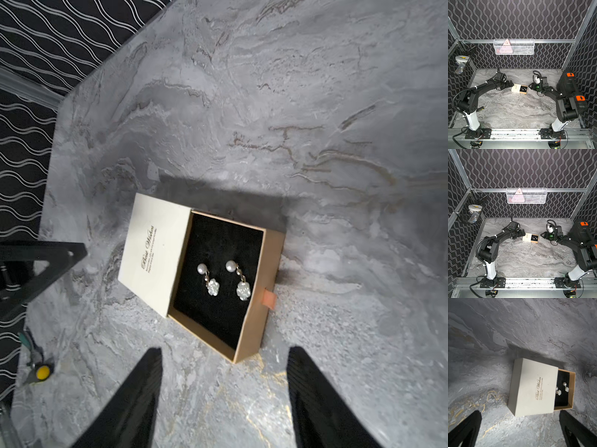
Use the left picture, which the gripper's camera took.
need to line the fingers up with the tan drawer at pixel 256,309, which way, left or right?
I'm going with right.

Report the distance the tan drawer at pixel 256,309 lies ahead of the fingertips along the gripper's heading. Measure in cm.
Roughly 6.7 centimetres.

